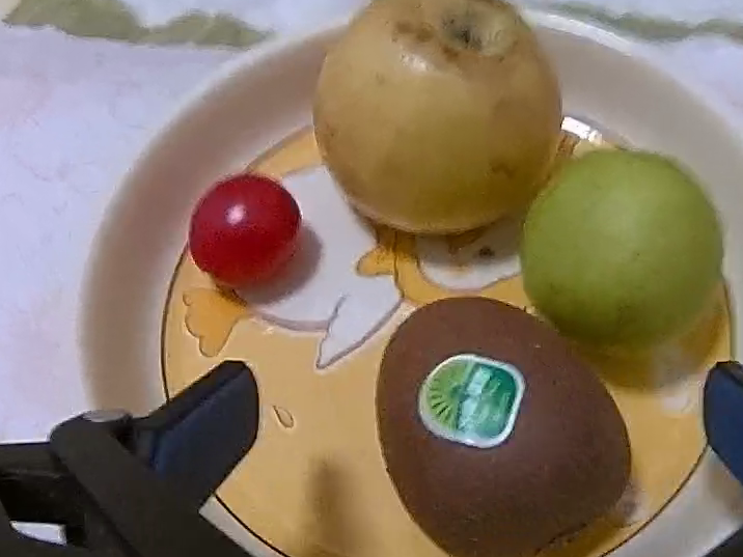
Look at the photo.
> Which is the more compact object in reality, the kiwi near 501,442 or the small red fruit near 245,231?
small red fruit
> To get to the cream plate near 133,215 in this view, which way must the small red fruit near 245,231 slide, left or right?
left
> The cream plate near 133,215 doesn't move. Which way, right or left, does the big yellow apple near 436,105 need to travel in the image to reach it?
left
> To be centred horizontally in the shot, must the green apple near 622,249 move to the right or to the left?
left
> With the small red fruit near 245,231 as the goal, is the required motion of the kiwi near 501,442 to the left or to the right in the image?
left
